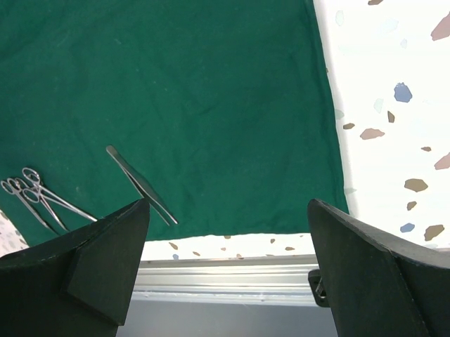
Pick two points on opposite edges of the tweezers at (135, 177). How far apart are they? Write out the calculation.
Real span ≈ 13.2 cm
Edge pixels: (110, 145), (170, 221)
Span in the image = √((170 − 110)² + (221 − 145)²) = 97 px
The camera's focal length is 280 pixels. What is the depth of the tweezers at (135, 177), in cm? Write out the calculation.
Depth = focal length × real span / span in the image = 280 × 13.2 / 97 = 38.1 cm
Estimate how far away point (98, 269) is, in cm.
9.3
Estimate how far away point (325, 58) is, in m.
0.239
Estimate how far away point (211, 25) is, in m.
0.247
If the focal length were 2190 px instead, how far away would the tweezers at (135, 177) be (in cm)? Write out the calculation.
Depth = focal length × real span / span in the image = 2190 × 13.2 / 97 = 298.0 cm
